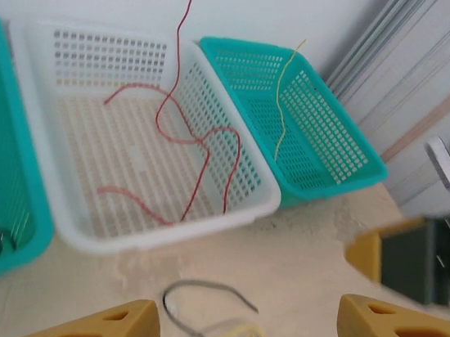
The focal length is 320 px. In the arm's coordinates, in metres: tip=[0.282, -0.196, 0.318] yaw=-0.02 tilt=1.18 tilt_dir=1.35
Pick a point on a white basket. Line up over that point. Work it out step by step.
White basket: pixel (94, 145)
Going straight down, the gripper lands: below the image
Offset right in the image ≈ -0.101 m
Offset up in the image ≈ 0.308 m
Image right, in the arm's axes = (cos(yaw), sin(yaw)) = (cos(-0.02), sin(-0.02)) = (1.000, -0.020)
Image up, in the arm's axes = (-sin(yaw), cos(yaw)) = (0.020, 1.000)
Move = offset right · image right + offset up · image up = -0.101 · (1.000, -0.020) + 0.308 · (0.020, 1.000) = (-0.095, 0.310) m
Goal = tip + move = (0.282, -0.196) + (-0.095, 0.310) = (0.187, 0.114) m
Distance to move = √((-0.095)² + 0.310²) = 0.324 m
Already lined up (within 0.02 m)? 0.324 ≥ 0.02, so no
